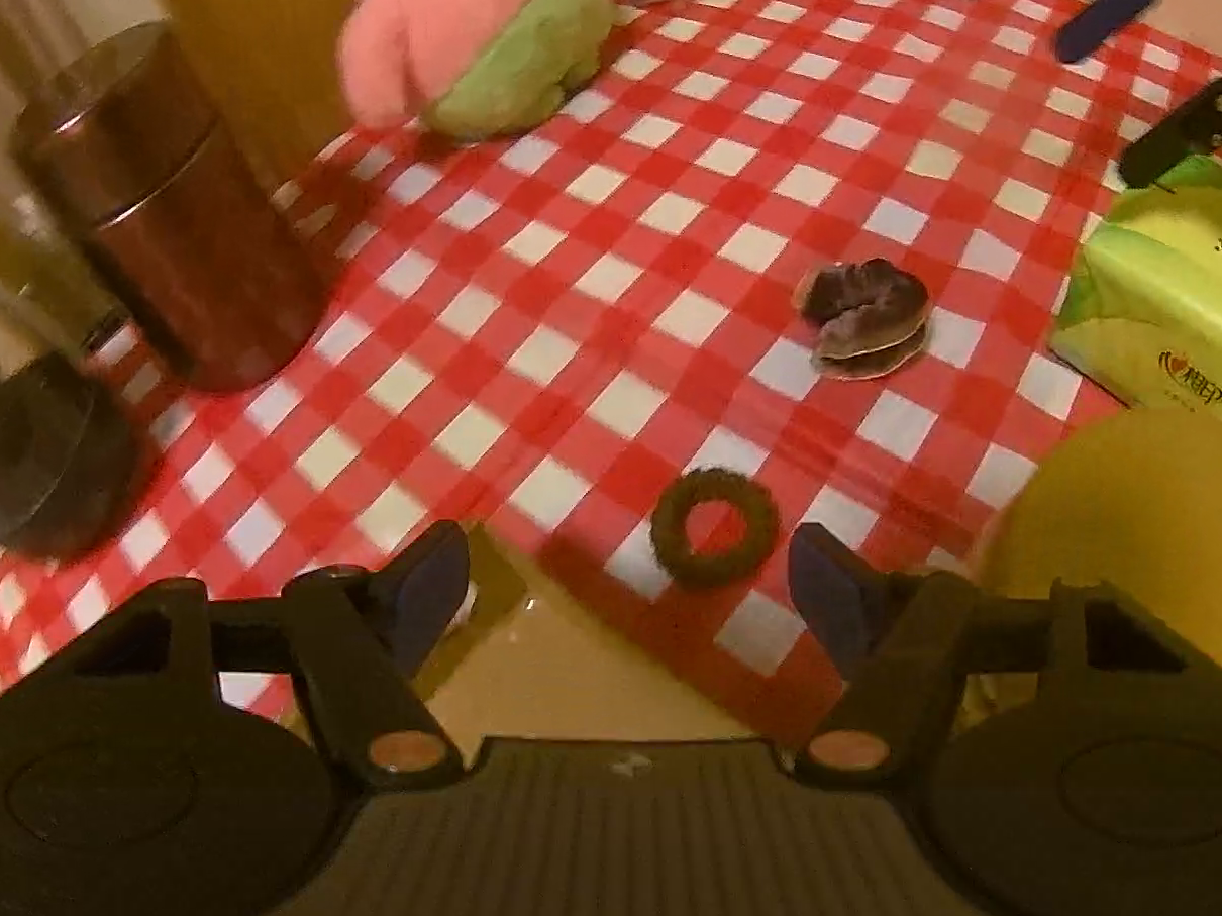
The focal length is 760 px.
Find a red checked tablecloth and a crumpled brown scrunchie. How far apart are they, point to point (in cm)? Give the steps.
Red checked tablecloth: pixel (649, 169), depth: about 43.3 cm
Crumpled brown scrunchie: pixel (867, 320), depth: about 29.7 cm
Difference in the image plane: about 12.7 cm
Depth difference = 43.3 - 29.7 = 13.6 cm
Total distance = sqrt(difference in the image plane^2 + depth difference^2) = sqrt(12.7^2 + 13.6^2) = 18.6 cm
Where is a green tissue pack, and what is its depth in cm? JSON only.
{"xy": [1215, 320], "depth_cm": 21.5}
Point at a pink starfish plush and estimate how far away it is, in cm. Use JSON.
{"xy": [468, 7], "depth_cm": 39.7}
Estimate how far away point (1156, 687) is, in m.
0.058
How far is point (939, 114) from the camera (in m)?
0.416
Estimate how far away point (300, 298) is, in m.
0.399
